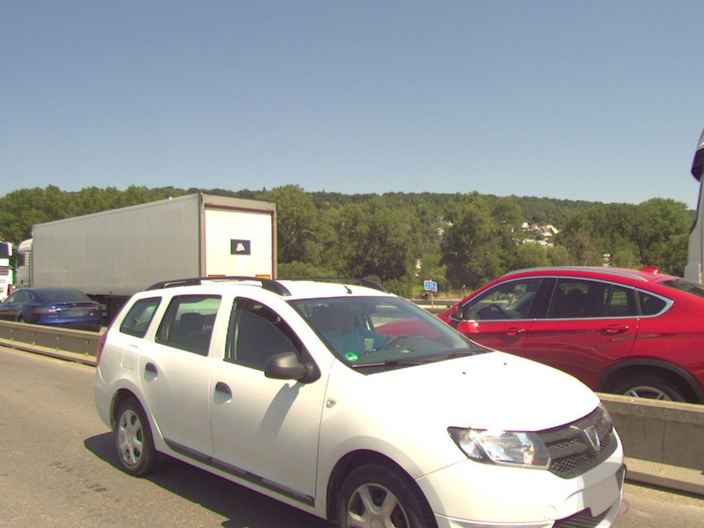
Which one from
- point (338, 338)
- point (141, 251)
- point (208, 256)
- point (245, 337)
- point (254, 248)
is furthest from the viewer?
point (141, 251)

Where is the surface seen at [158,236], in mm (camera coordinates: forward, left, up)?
(17076, 5800, 793)

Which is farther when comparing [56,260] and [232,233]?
[56,260]

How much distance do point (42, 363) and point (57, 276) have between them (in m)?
13.0

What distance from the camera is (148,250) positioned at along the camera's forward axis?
57.2ft

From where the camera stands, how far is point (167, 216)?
16.7 meters

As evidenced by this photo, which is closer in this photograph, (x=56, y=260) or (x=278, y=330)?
(x=278, y=330)

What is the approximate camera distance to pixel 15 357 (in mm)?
12406

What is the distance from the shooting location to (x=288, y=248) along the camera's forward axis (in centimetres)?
1691

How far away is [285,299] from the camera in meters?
5.26

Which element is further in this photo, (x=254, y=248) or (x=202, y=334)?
(x=254, y=248)

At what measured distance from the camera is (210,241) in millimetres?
15325

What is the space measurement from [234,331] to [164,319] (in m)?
1.03

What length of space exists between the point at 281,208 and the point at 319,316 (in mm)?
12283

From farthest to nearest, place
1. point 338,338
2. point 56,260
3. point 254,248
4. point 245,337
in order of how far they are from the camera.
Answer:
point 56,260 → point 254,248 → point 245,337 → point 338,338

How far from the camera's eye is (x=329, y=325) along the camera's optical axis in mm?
5091

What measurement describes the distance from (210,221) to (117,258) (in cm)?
535

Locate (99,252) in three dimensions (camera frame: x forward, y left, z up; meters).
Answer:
(19.97, 8.78, 0.37)

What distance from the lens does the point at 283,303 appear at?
17.1 feet

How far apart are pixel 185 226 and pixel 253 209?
1935mm

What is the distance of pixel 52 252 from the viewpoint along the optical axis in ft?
75.9

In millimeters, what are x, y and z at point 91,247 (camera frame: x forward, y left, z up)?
(20524, 9325, 574)

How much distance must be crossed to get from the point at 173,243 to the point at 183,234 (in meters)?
0.60
